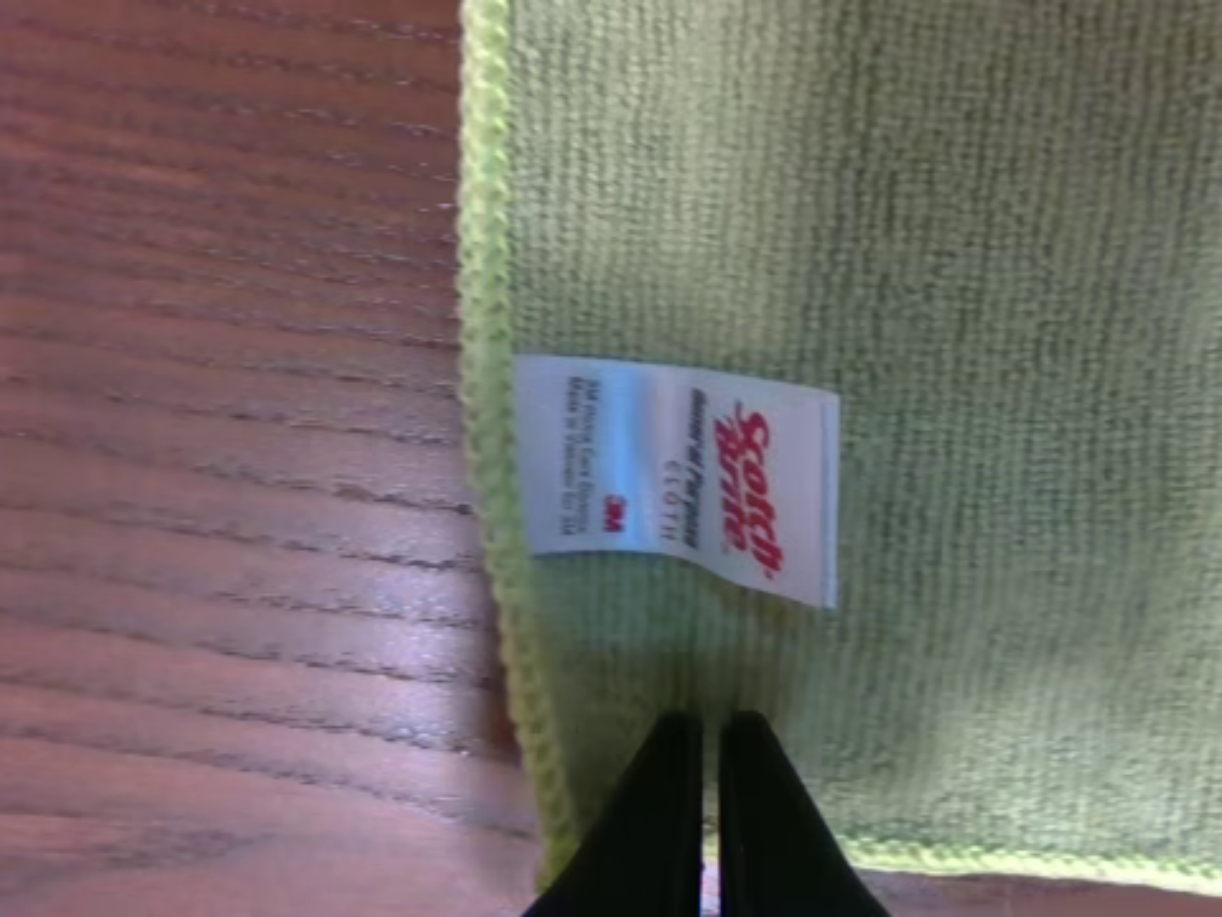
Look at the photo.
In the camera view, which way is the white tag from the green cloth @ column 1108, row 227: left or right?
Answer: left
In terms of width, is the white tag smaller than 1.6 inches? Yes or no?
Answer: Yes.
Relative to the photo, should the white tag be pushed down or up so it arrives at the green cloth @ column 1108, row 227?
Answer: up
